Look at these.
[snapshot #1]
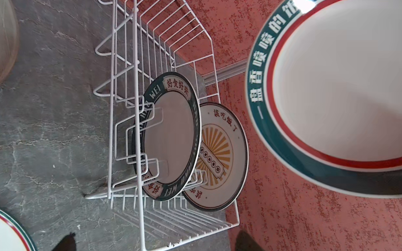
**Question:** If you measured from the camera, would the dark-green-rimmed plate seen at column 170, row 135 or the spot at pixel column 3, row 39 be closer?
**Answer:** The spot at pixel column 3, row 39

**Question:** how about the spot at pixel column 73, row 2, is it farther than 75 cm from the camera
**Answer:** No

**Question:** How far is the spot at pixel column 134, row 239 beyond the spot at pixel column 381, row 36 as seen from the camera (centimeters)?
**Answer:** Approx. 10.6 cm

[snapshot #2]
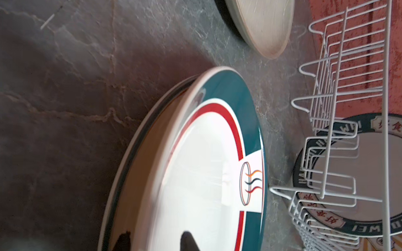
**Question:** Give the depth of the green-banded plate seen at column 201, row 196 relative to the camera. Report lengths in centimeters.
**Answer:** Approx. 17.3 cm

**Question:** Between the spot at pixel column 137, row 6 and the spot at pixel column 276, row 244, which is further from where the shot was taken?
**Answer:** The spot at pixel column 276, row 244

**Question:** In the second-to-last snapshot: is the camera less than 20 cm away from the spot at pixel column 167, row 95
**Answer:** No

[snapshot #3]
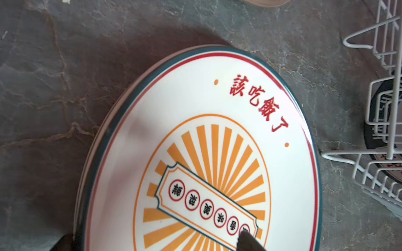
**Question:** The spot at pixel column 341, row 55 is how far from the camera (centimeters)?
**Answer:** Approx. 33.7 cm

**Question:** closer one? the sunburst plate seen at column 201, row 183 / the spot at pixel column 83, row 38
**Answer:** The spot at pixel column 83, row 38

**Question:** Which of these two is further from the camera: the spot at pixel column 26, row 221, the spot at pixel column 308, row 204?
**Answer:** The spot at pixel column 308, row 204

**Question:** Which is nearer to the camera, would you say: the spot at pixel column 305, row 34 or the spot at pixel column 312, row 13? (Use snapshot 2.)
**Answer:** The spot at pixel column 305, row 34

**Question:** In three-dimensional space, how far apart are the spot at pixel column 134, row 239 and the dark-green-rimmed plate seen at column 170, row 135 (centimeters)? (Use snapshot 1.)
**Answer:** Approx. 17.2 cm

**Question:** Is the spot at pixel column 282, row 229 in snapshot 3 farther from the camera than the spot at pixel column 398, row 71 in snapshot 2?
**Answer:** No

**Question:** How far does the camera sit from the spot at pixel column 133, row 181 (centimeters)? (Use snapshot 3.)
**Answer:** Approx. 12.0 cm

